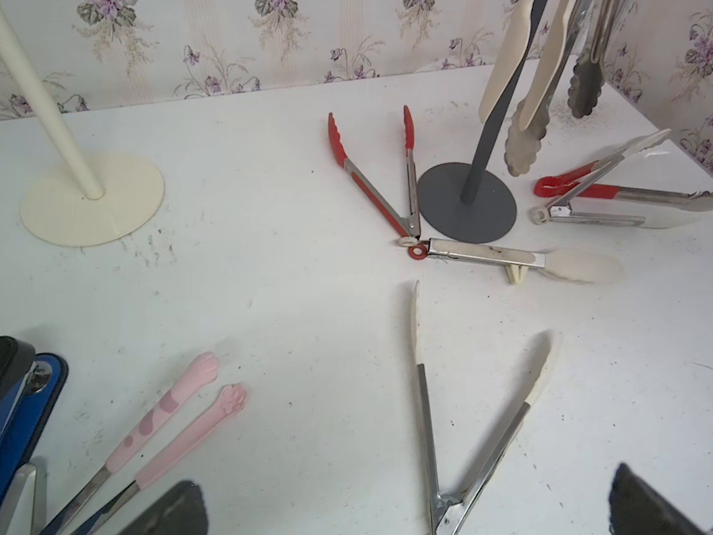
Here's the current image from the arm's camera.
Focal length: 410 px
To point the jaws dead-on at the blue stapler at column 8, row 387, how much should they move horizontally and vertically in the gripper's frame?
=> 300 millimeters left and 128 millimeters down
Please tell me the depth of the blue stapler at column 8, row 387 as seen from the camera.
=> Approx. 310 millimeters
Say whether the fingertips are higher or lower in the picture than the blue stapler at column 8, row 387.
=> Lower
